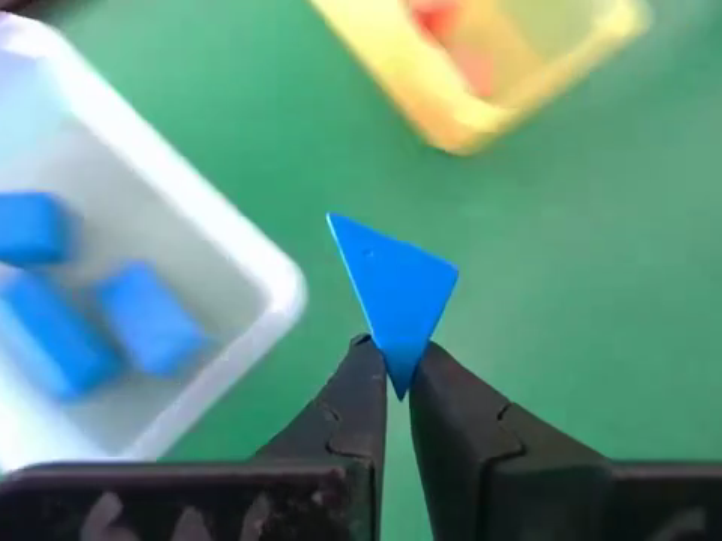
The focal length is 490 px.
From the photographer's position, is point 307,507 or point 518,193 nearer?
point 307,507

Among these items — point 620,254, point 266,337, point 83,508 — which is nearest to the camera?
point 83,508

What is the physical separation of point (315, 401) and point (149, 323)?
0.182 meters

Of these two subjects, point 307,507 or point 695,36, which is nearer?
point 307,507

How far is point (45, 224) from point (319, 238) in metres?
0.137

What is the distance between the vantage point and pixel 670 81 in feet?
1.138

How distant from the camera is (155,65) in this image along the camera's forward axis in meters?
0.291

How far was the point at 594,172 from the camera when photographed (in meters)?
0.318

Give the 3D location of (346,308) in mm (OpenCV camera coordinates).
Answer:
(-8, 21, 267)

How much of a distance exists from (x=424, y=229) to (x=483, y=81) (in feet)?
0.355

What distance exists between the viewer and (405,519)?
0.240m

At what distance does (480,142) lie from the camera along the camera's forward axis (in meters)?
0.290

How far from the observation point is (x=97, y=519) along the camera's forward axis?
0.116ft

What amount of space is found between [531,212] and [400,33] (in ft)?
0.429

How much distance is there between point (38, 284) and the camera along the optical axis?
0.735 ft

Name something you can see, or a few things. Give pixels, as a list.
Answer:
- clear bin (250,247)
- blue block (393,293)

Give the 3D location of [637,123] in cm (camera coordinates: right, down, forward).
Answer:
(18.8, -10.0, 33.3)

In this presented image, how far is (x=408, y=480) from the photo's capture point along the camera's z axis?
0.244 metres
